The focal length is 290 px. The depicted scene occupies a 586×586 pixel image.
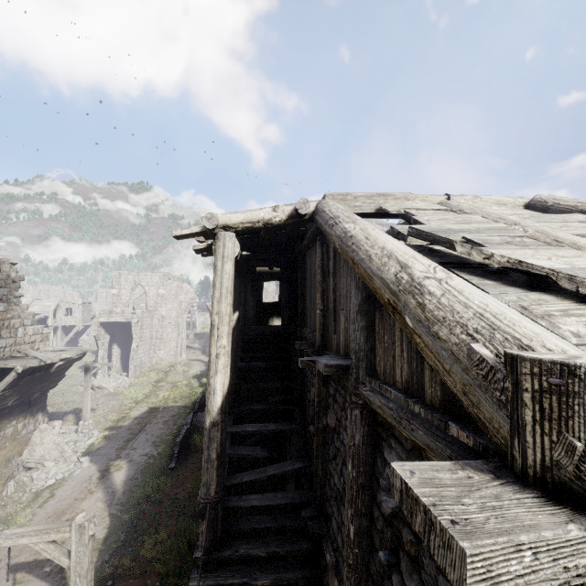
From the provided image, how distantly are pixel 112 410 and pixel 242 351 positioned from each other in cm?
1805

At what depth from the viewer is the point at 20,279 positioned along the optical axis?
53.4ft

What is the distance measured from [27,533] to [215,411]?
13.3ft

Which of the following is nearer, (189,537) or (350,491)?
(350,491)

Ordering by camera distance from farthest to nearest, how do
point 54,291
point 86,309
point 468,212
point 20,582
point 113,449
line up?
point 54,291 > point 86,309 > point 113,449 > point 20,582 > point 468,212

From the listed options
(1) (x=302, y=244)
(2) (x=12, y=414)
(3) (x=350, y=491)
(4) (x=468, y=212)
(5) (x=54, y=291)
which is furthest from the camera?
(5) (x=54, y=291)

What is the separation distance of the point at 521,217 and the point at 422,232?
3.24 meters

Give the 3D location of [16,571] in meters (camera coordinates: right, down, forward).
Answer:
(-8.98, 9.04, 9.50)

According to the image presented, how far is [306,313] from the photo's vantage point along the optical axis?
26.0ft

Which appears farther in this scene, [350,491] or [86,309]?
[86,309]

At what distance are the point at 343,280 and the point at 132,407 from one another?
23.8 metres

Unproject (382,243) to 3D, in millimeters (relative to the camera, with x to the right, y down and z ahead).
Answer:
(970, -542, 3184)

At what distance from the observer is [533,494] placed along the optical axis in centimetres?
108

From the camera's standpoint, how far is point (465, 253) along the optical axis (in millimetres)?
2602

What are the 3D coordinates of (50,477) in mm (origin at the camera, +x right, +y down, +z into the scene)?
(-11636, 8865, 14078)

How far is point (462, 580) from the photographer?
84 cm

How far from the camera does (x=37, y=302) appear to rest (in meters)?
34.0

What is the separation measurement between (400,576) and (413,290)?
7.76 ft

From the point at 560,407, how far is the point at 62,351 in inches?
766

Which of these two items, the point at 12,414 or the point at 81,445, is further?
the point at 81,445

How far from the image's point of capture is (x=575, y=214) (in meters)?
5.21

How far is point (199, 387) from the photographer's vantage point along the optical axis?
26.5 m

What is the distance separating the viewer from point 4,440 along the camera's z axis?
13266 mm
